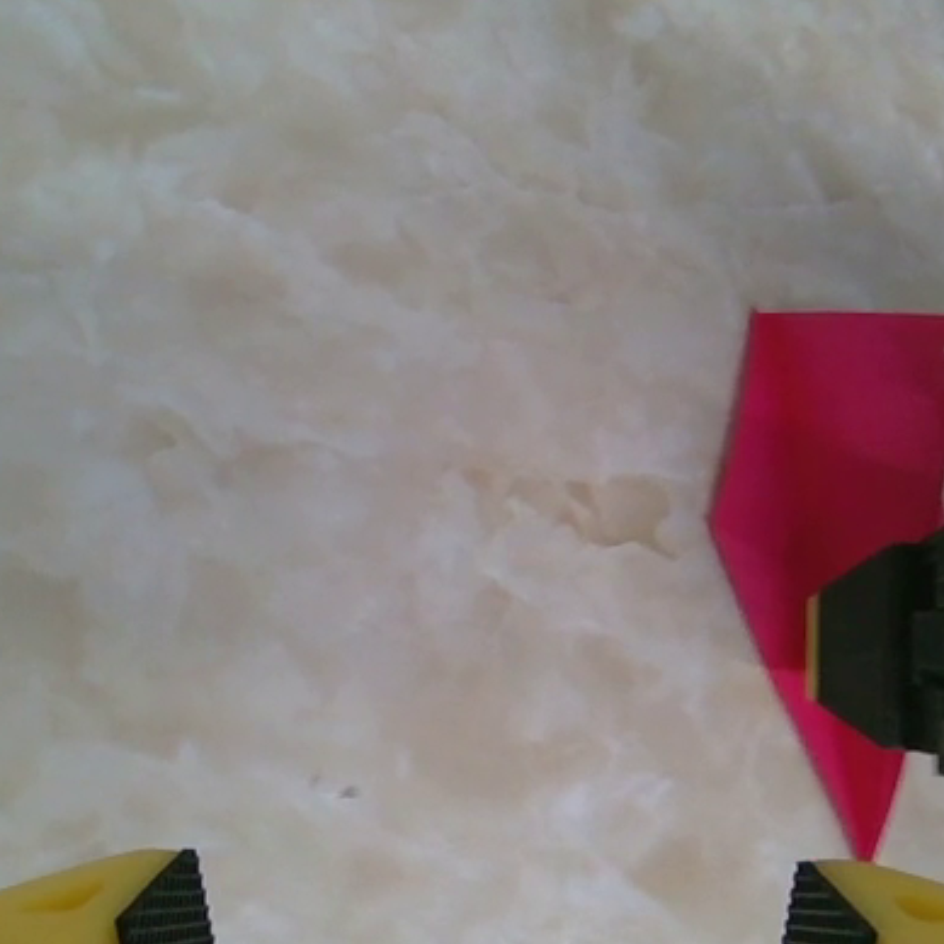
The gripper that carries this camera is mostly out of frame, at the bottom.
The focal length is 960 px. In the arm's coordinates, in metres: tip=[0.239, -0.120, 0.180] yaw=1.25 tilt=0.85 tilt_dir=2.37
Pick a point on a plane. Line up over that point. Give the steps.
Plane: pixel (836, 438)
Spot straight below the gripper: (195, 857)
Error right in the picture: about 0.215 m
Error up in the picture: about 0.151 m
Picture right, in the arm's axes = (cos(yaw), sin(yaw)) = (cos(1.25), sin(1.25)) = (0.315, 0.949)
Picture up, in the arm's axes = (-sin(yaw), cos(yaw)) = (-0.949, 0.315)
Move = error right * picture right + error up * picture up = 0.215 * (0.315, 0.949) + 0.151 * (-0.949, 0.315) = (-0.076, 0.252) m
Goal = tip + move = (0.239, -0.120) + (-0.076, 0.252) = (0.163, 0.132) m
Distance to move = sqrt((-0.076)^2 + 0.252^2) = 0.263 m
Lined up to begin with (within 0.02 m)? 0.263 >= 0.02, so no
